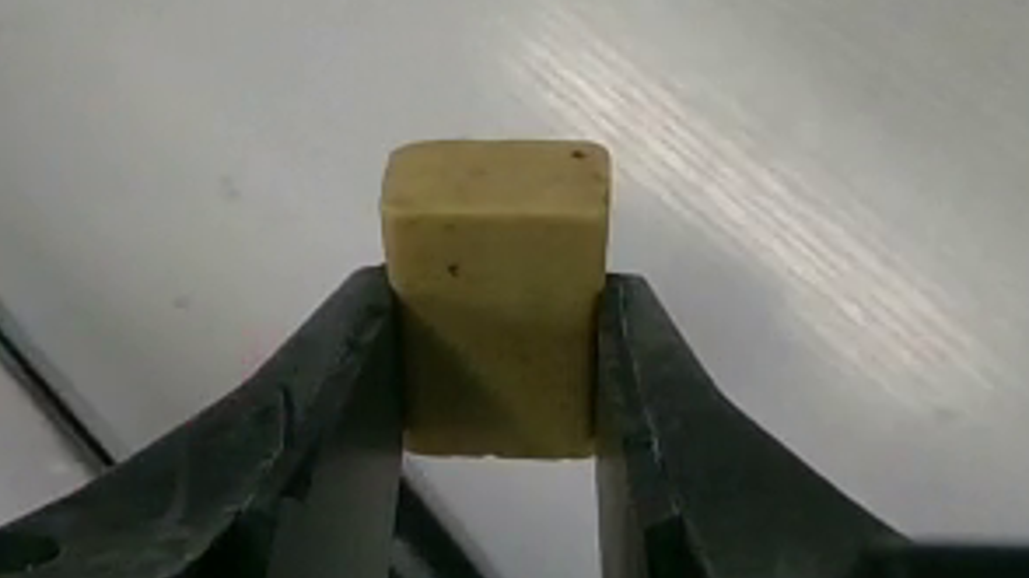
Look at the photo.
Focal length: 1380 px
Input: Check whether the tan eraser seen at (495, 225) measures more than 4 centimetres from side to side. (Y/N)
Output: N
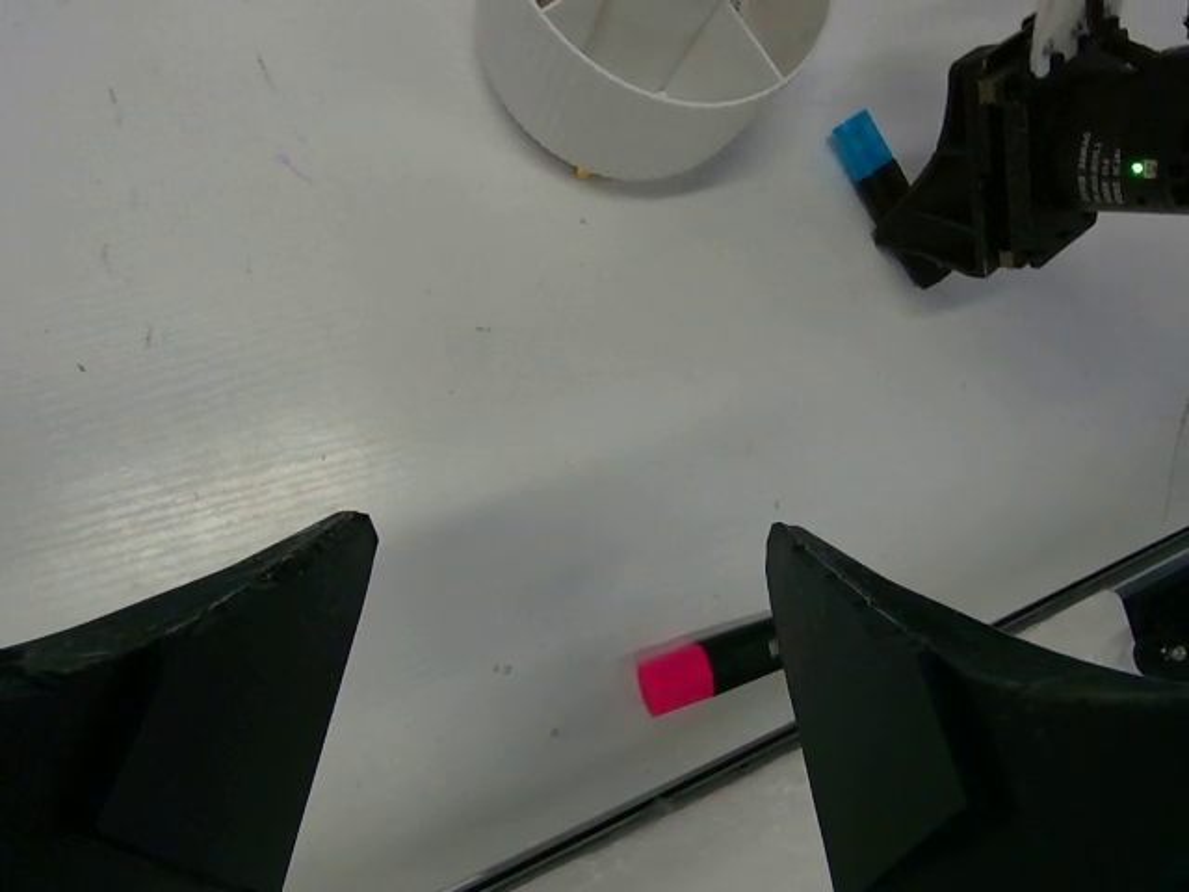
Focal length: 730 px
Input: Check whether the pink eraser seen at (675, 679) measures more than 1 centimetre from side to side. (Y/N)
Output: Y
